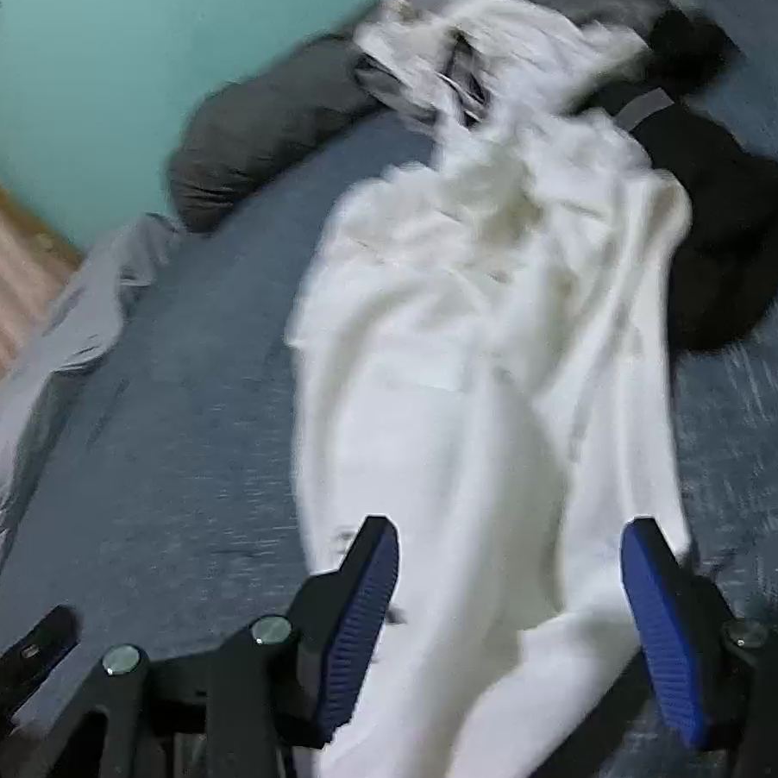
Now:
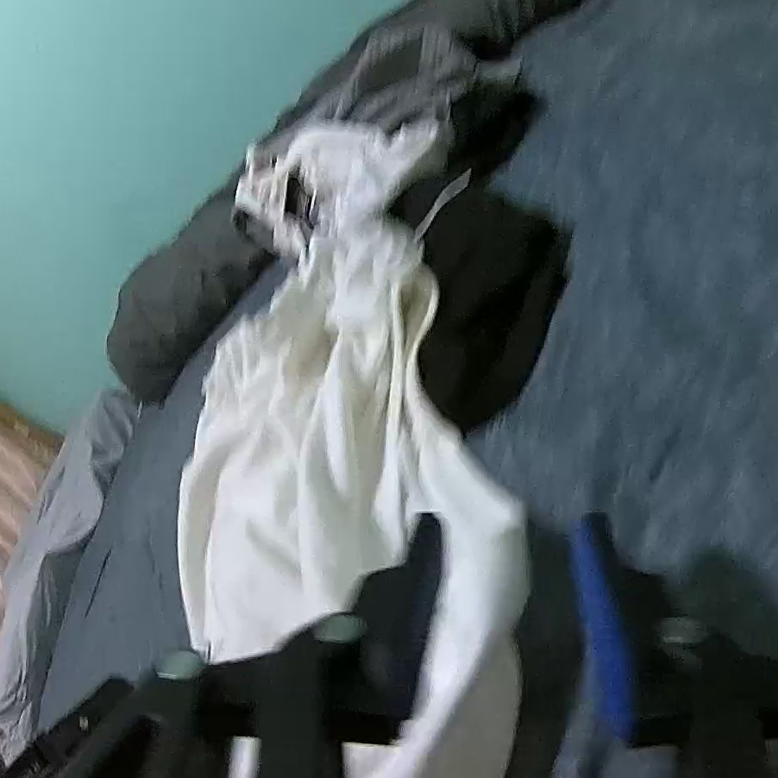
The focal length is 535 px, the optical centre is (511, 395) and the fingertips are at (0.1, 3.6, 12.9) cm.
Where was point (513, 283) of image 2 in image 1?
[764, 222]
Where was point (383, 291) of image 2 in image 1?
[612, 182]
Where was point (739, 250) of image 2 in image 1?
out of view
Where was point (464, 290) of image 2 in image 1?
[714, 211]
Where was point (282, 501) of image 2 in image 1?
[469, 369]
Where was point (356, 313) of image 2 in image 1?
[574, 196]
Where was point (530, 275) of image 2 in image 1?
[771, 220]
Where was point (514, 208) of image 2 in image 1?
[744, 147]
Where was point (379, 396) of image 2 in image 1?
[586, 288]
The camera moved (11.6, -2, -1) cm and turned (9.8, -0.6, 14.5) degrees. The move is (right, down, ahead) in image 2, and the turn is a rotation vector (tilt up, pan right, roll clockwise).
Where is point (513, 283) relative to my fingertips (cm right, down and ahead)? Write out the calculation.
Match in image 1: (764, 222)
Lens distortion: too large to triangulate
Depth by eye ≈ 28.3 cm
Right of the camera ≈ 0.1 cm
Down from the camera ≈ -6.1 cm
Offset = (right, down, depth) - fingertips = (0.1, -6.1, 28.3) - (0.1, 3.6, 12.9) = (0.0, -9.7, 15.4) cm
Would closing now pinch that exact spot? no
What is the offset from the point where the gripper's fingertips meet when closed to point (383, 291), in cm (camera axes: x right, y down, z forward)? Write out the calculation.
Match in image 1: (612, 182)
Lens distortion: significant, but it mostly cancels in the depth
With the camera's turn undone = (612, 182) rotated by (-9.8, 0.6, -14.5) degrees = (570, 263)
Disparity in x = 570 - 383 = 187 px
Pixels from centre = 570 - 511 = 59 px
Depth = (focal length × move right - pixels from centre × move ahead) / disparity = (535 × 11.6 - 59 × (-1)) / 187 = (6206 - (-59)) / 187 = 6265 / 187 = 33.5 cm
Right of the camera ≈ -8.3 cm
Down from the camera ≈ -6.8 cm
Offset = (right, down, depth) - fingertips = (-8.3, -6.8, 33.5) - (0.1, 3.6, 12.9) = (-8.4, -10.4, 20.6) cm
Would closing now pinch that exact spot? no
